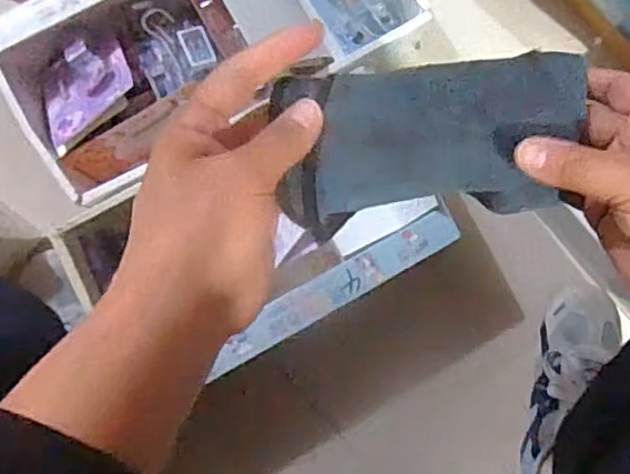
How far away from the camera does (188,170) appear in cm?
27.7

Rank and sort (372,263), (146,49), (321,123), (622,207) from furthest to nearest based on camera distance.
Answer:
(146,49)
(372,263)
(321,123)
(622,207)

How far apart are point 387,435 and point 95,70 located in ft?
1.604

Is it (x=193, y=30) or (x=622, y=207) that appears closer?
(x=622, y=207)

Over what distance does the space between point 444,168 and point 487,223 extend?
0.437 m

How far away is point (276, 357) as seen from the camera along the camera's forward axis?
2.422ft

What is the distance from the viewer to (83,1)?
64.2 cm

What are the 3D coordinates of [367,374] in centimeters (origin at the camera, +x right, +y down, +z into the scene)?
(6.3, 15.5, 75.9)

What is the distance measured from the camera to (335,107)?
0.308 m

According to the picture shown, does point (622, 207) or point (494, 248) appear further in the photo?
point (494, 248)

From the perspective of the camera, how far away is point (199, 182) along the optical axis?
0.897ft

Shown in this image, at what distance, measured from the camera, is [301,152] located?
0.296m

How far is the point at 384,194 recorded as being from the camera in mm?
316

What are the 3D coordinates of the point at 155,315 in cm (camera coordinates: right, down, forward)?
(-5.7, 2.9, 26.1)

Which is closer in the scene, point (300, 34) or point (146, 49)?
point (300, 34)

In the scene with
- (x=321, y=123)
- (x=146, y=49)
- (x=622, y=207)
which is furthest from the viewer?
(x=146, y=49)

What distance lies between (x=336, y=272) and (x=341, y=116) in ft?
1.059

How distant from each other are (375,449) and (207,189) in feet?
1.825

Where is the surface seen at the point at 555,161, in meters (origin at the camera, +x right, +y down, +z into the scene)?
(0.107, -0.033, 0.278)

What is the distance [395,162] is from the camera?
1.017ft

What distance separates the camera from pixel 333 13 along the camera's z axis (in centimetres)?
66.4

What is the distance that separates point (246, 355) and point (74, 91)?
303 mm

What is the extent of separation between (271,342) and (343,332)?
147mm
